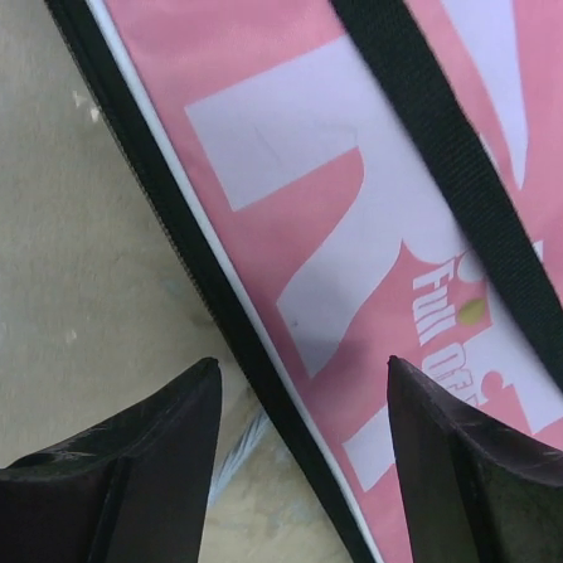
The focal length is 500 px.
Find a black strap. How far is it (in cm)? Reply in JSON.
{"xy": [389, 40], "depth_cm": 13.1}
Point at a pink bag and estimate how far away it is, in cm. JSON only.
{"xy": [305, 214], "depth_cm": 13.8}
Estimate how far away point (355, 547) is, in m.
0.194
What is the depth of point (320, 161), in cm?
13.5
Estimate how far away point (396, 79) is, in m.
0.135
